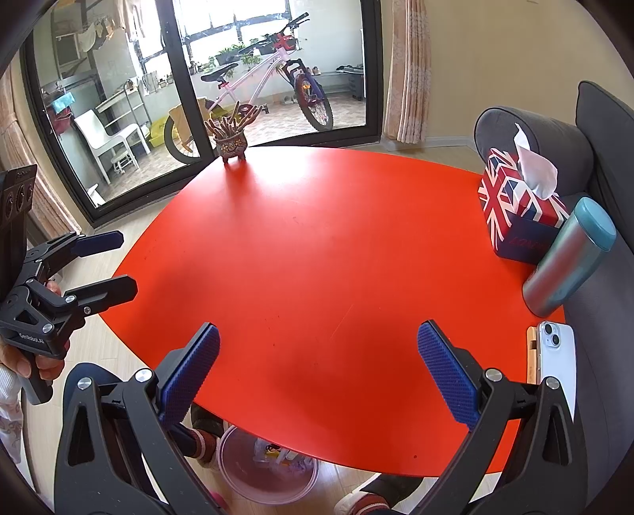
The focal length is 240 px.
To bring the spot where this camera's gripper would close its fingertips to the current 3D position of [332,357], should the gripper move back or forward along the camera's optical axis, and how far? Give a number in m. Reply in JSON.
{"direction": "forward", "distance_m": 0.105}

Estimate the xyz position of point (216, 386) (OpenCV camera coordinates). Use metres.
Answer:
(-0.108, 0.140, 0.219)

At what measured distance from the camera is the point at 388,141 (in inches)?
56.18

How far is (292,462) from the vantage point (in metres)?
0.451

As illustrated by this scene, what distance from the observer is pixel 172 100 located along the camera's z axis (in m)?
2.115

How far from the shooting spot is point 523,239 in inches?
9.60

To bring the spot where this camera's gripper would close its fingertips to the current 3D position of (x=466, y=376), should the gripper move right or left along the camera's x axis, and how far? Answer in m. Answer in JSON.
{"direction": "right", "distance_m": 0.050}

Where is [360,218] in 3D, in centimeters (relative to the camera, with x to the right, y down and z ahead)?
(6.5, -5.8, 35.9)

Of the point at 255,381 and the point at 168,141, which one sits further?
the point at 168,141

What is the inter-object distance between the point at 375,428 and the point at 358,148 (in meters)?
1.578

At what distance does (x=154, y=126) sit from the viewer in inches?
85.34

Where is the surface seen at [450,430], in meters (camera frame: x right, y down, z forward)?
(0.129, 0.168, 0.164)

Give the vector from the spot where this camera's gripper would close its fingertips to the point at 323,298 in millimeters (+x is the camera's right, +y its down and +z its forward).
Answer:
(6, 12, 151)

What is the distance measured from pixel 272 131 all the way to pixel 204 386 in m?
1.950

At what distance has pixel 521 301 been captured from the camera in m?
0.235

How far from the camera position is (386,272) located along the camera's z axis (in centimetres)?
29.4

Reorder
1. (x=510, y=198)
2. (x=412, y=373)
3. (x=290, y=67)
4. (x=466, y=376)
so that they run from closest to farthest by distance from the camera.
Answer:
(x=466, y=376)
(x=412, y=373)
(x=510, y=198)
(x=290, y=67)

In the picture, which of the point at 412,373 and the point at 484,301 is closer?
the point at 412,373

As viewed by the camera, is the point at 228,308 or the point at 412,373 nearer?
the point at 412,373

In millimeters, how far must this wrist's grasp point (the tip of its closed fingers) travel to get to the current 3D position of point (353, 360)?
126

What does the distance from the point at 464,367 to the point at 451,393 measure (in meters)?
0.012

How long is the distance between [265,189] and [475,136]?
564 mm

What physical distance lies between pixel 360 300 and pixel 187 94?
4.535 ft

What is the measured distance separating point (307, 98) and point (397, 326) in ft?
5.461

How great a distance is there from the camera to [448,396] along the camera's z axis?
7.2cm

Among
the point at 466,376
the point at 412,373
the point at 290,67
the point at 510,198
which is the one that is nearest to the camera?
the point at 466,376

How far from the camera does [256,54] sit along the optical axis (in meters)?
1.187
